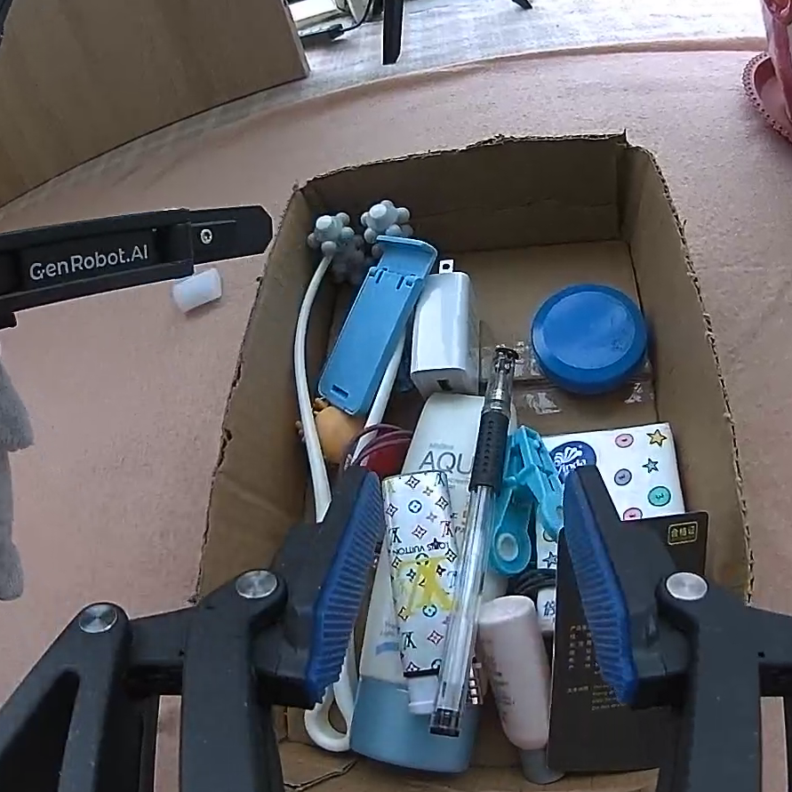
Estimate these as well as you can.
Q1. How long is it, the blue clip at pixel (385,302) (cm)? Just the number.
A1. 8

